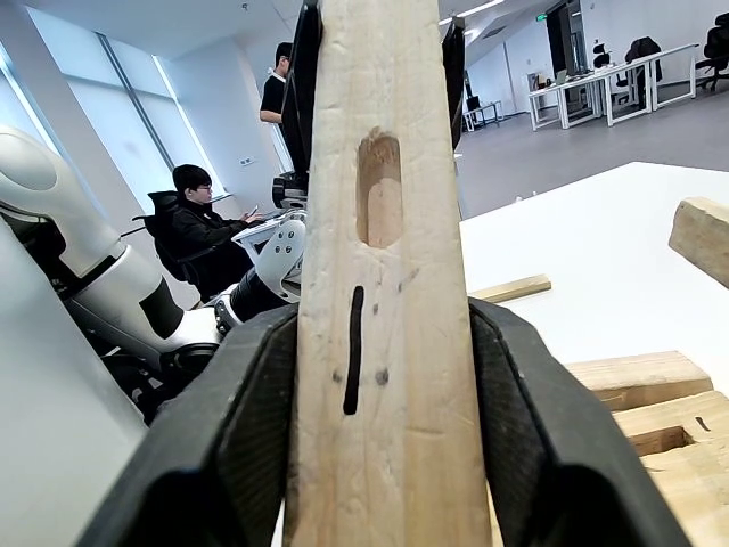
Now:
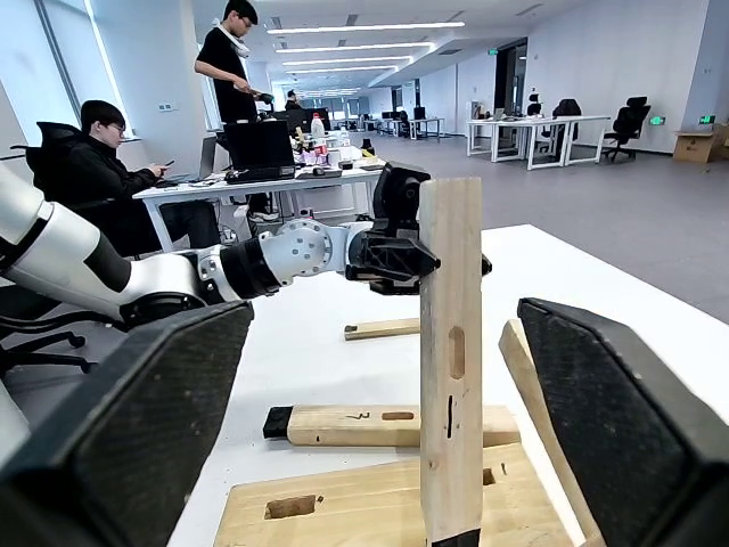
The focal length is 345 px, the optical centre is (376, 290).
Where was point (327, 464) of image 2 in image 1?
hidden
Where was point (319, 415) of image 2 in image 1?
hidden
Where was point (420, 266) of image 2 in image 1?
moved
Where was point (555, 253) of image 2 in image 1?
[681, 181]
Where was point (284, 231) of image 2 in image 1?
moved
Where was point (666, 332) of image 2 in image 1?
out of view
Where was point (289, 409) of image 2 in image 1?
hidden
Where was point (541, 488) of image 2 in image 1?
out of view
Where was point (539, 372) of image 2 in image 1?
on the gripper
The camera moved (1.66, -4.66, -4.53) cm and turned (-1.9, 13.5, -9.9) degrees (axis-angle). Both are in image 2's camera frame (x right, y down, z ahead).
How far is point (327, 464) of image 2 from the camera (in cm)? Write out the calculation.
In image 1: hidden, so can't triangulate
Depth by eye ≈ 32.0 cm
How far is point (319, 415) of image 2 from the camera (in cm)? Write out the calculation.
In image 1: hidden, so can't triangulate
Depth by eye ≈ 34.0 cm
